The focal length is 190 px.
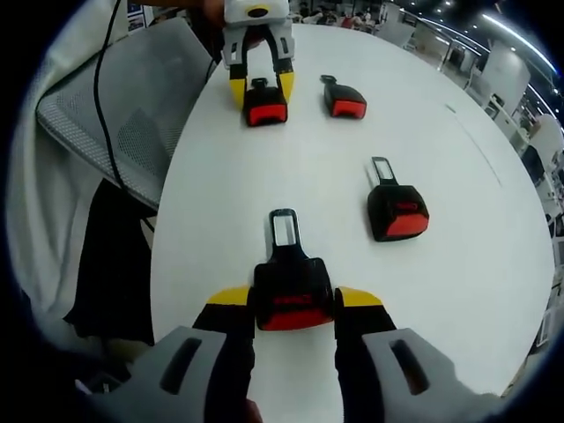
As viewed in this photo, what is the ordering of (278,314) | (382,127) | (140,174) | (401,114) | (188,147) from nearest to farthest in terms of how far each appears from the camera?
(278,314) → (140,174) → (188,147) → (382,127) → (401,114)

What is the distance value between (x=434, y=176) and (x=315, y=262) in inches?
8.24

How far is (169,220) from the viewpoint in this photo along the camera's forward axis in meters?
0.152

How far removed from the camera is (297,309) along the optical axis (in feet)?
0.332

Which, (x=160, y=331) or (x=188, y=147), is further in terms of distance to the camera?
(x=188, y=147)

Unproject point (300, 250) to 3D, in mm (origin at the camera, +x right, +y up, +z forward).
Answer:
(10, -30, 137)

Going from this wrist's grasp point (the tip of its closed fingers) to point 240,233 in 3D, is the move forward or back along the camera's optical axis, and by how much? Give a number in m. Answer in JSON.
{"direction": "forward", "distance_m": 0.024}

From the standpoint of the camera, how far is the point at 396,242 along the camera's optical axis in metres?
0.149

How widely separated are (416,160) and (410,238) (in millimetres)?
124

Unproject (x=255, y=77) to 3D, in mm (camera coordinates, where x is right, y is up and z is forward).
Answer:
(-66, 270, 305)

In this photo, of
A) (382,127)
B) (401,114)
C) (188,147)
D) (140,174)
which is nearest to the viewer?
(140,174)

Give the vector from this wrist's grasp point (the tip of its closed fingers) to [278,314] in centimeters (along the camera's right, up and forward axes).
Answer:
(-1.0, 0.0, -2.5)

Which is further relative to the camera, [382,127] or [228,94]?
[228,94]

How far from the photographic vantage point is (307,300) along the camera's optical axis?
0.342 ft

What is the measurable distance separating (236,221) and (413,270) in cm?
16.5

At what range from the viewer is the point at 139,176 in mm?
152

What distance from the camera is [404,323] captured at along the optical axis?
4.47 inches

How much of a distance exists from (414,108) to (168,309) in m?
0.509

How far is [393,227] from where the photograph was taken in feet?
0.437

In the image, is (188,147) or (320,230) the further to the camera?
(188,147)

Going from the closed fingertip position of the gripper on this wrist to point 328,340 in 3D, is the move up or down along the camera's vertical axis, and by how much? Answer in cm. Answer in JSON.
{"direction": "down", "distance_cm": 3.3}

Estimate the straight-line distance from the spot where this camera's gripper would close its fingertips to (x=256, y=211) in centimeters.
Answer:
7.6

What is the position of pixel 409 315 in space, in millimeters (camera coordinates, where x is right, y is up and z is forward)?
(104, -90, 116)

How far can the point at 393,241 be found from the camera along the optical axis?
0.150 metres

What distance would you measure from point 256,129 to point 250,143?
0.028m

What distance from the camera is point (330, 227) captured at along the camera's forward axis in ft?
0.508

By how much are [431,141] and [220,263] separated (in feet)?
1.157
